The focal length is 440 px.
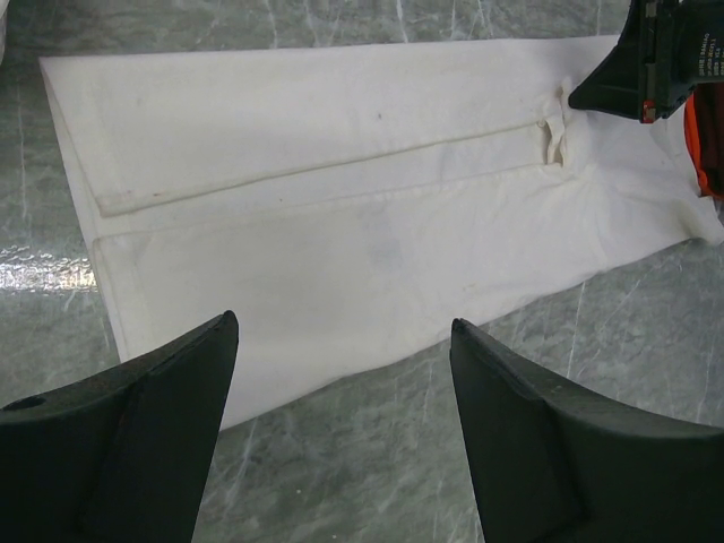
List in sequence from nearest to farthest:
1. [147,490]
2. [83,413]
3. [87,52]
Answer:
[83,413], [147,490], [87,52]

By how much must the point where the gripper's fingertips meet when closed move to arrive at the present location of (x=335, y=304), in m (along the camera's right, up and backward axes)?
(-0.013, -0.005, -0.187)

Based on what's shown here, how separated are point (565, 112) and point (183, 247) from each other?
0.41 m

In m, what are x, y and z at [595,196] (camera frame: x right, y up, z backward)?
(0.254, 0.084, -0.475)

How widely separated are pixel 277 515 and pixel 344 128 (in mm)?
292

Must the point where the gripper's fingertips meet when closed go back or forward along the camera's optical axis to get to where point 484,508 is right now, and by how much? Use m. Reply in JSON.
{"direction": "back", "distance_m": 0.040}

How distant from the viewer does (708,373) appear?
530mm

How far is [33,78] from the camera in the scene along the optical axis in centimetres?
27.1

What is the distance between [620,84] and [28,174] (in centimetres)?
45.8

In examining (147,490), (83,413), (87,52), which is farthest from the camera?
(87,52)

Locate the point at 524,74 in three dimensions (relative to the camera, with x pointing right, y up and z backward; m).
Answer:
(0.169, 0.207, -0.453)

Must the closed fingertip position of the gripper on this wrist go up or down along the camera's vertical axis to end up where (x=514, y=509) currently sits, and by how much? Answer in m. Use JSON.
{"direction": "down", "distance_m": 0.030}

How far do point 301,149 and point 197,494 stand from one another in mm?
272

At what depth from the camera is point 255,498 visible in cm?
29.6

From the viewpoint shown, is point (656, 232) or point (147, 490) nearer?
point (147, 490)

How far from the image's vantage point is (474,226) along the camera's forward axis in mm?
400

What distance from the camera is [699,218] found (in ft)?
1.80

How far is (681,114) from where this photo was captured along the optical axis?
55.4 centimetres

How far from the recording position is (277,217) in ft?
1.07

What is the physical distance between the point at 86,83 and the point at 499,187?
34.0cm

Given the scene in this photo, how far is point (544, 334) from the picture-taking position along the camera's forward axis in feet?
1.39

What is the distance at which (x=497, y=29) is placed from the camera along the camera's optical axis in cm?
44.9

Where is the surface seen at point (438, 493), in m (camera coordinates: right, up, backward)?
(0.063, -0.177, -0.355)

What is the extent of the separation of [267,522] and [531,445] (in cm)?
27.4

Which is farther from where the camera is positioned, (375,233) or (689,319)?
(689,319)

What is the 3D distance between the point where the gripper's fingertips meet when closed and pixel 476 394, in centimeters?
5.1
